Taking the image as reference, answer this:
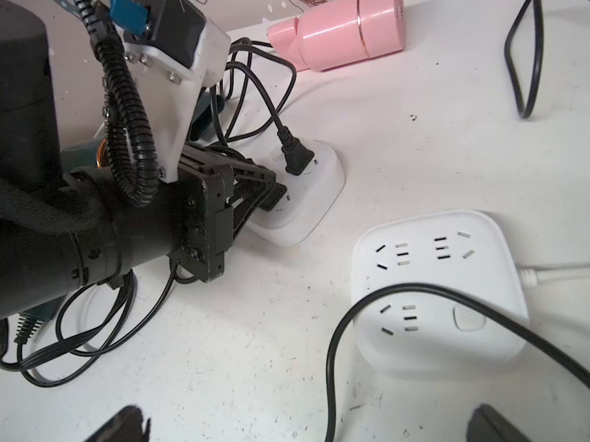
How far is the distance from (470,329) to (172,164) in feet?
0.62

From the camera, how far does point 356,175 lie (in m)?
0.32

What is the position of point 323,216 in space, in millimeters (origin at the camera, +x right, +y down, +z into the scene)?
(27, -3, 304)

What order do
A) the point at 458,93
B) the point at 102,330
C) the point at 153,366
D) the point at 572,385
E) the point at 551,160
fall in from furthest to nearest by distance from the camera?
the point at 102,330 → the point at 458,93 → the point at 153,366 → the point at 551,160 → the point at 572,385

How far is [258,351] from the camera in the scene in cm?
25.7

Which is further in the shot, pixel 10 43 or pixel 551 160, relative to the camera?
pixel 551 160

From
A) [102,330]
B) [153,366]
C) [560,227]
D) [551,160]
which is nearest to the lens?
[560,227]

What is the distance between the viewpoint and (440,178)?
0.896 ft

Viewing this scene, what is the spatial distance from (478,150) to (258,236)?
8.23 inches

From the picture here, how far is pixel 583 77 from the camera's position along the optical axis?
0.27 m

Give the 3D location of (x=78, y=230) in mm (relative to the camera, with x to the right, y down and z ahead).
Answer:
(-96, 5, 150)

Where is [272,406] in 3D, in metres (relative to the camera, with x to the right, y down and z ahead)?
(-0.015, 0.123, 0.228)

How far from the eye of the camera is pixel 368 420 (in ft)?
0.65

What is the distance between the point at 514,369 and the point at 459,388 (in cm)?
3.2

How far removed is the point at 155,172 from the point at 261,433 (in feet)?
0.57

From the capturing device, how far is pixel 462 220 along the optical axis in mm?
213

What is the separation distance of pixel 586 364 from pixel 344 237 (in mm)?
172

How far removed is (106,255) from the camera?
17.2 cm

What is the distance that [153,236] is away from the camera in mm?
190

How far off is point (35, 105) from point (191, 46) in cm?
9.0

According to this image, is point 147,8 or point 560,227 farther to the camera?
point 560,227

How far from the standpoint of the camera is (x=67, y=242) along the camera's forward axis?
0.16 m

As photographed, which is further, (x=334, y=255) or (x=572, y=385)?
(x=334, y=255)
